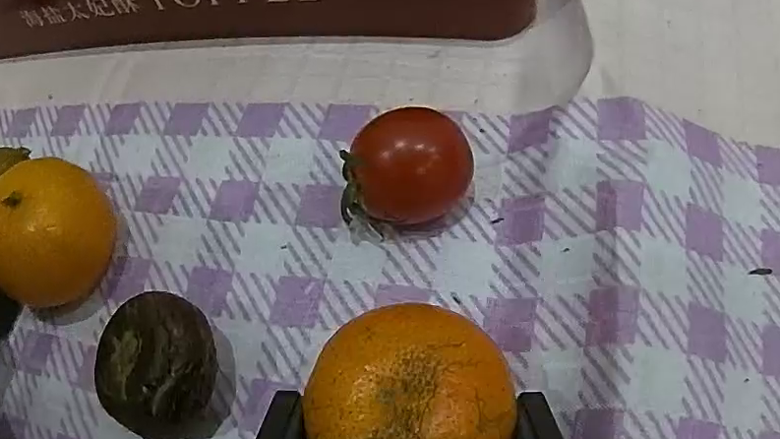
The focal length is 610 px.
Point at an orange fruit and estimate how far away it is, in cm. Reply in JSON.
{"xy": [408, 400], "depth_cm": 10.2}
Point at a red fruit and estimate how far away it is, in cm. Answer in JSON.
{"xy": [408, 164], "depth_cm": 13.3}
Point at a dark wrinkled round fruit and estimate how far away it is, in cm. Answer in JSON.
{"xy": [156, 364], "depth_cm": 12.1}
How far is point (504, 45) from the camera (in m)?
0.171
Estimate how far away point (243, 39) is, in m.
0.185
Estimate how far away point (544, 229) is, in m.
0.142
